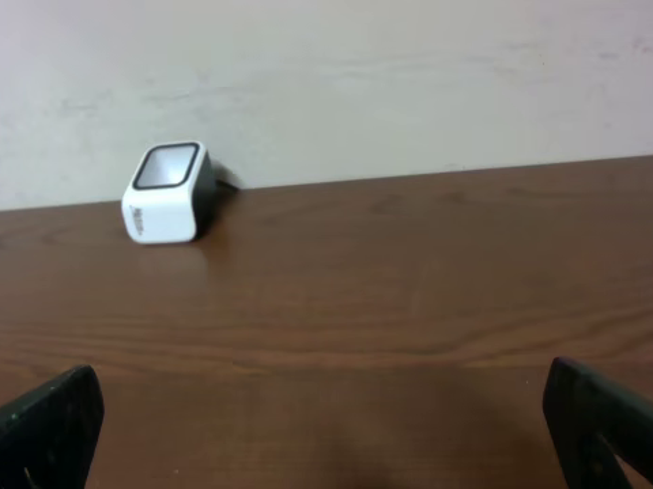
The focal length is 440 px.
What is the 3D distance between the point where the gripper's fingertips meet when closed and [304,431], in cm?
20.2

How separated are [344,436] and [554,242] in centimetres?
28.0

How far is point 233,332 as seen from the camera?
368mm

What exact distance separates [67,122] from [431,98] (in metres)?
0.491

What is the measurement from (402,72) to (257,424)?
0.426m

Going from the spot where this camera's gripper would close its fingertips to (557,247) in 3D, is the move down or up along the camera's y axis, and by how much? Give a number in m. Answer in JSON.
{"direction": "up", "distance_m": 0.031}

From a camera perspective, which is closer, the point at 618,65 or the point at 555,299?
the point at 555,299

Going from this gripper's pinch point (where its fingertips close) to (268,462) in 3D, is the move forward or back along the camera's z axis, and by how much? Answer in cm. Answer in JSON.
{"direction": "forward", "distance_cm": 16.7}

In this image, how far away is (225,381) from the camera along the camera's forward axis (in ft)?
1.059

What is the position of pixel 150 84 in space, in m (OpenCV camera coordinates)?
(-0.228, -0.206, 0.561)

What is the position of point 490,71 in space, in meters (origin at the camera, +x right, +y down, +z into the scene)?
(0.192, -0.204, 0.519)

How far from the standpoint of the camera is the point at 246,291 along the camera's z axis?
41.6 centimetres

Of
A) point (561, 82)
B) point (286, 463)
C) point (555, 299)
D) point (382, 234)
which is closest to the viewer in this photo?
point (286, 463)

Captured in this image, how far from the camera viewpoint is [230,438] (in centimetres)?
28.0

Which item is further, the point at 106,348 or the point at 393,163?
the point at 393,163

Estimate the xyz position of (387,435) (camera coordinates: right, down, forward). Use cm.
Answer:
(3.7, 11.6, 26.9)

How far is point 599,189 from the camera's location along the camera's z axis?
49.8 centimetres

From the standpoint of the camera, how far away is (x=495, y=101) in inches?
21.10

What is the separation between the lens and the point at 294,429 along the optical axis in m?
0.279

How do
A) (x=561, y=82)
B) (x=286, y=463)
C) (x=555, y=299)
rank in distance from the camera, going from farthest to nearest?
(x=561, y=82) > (x=555, y=299) > (x=286, y=463)

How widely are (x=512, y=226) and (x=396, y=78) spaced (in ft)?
0.736

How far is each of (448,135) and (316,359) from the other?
361 millimetres

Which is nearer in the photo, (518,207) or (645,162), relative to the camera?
(518,207)

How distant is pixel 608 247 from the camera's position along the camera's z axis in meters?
0.401

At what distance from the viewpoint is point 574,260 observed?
392 millimetres

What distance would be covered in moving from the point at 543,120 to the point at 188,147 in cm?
43.8

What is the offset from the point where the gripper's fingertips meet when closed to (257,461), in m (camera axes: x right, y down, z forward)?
(-0.039, 0.096, 0.169)
